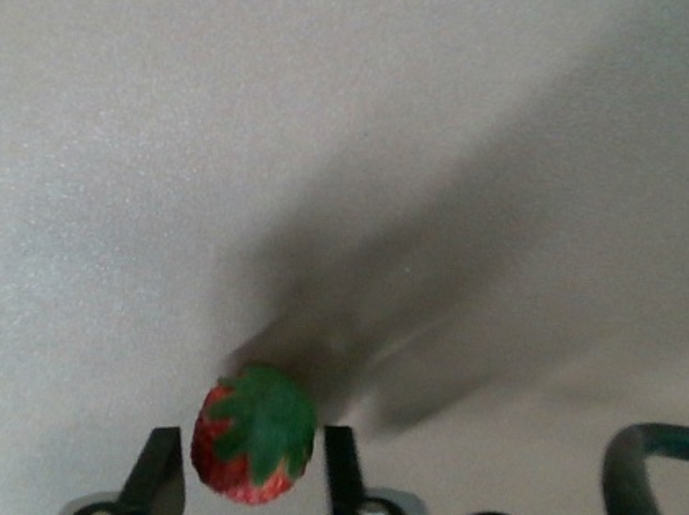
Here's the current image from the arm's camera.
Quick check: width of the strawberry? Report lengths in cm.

2.9 cm

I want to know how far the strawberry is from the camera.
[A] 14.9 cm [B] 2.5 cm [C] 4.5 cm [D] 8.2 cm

[A] 14.9 cm

